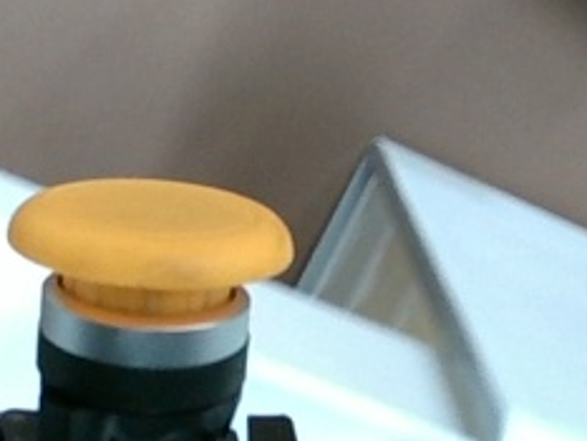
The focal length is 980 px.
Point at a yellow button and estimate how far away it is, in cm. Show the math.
Pixel: (139, 245)
Edges: (16, 246), (290, 246)
Span in pixels = 290 - 16 = 274 px
Physical span ≈ 3.9 cm
Distance from the camera = focal length * physical span / span in pixels = 980 * 3.9 / 274 = 13.9 cm
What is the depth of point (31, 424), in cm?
15.0
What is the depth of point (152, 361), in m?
0.130
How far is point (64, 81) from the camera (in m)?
0.543
